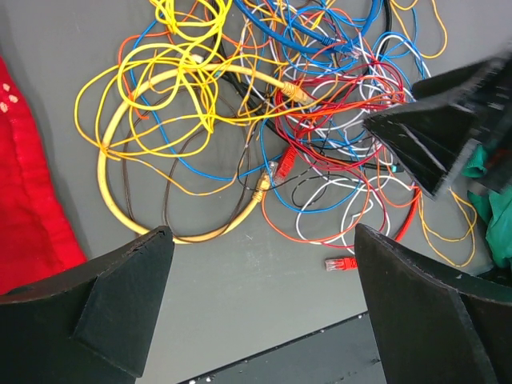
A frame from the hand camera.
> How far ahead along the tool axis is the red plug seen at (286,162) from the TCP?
~15.3 centimeters
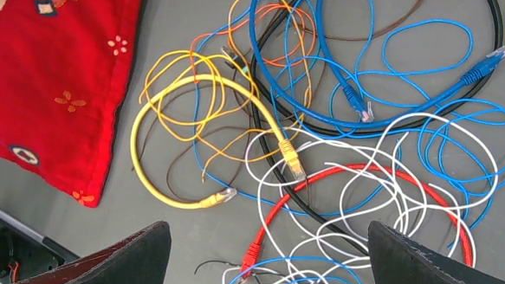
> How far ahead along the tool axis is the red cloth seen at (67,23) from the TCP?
~30.5 centimeters
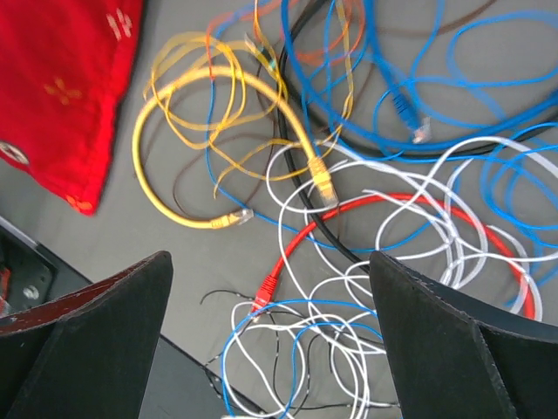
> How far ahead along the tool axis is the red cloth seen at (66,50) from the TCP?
~25.8 centimeters
